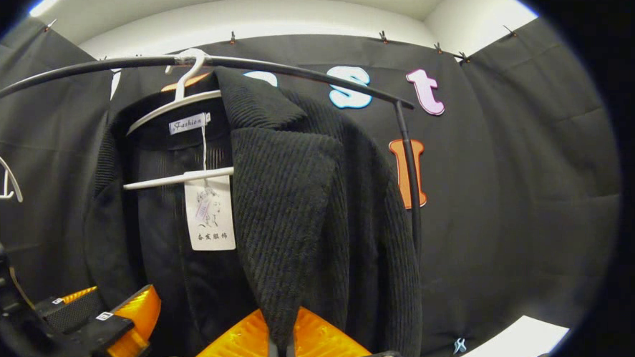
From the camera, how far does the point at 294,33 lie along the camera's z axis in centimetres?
95.8

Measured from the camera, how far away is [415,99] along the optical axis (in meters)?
0.910

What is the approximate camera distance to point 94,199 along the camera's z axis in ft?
0.555

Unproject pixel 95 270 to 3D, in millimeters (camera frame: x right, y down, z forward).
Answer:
(-254, 119, 149)

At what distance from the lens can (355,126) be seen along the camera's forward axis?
0.176 metres

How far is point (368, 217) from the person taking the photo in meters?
0.159

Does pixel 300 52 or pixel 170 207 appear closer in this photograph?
pixel 170 207

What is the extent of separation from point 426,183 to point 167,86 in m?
1.223

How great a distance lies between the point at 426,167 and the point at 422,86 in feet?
1.454

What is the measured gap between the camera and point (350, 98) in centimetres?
89.8

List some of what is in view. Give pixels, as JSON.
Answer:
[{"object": "black jacket", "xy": [311, 219]}]

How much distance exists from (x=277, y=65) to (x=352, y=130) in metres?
0.213

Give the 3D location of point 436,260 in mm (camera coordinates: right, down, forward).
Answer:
(516, 366, 814)

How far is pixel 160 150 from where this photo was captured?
0.741 ft

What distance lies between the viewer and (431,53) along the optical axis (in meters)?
0.984

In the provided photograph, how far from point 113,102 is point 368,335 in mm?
1351

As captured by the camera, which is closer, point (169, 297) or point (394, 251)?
point (394, 251)

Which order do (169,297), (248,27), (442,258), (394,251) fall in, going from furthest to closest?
(248,27), (442,258), (169,297), (394,251)
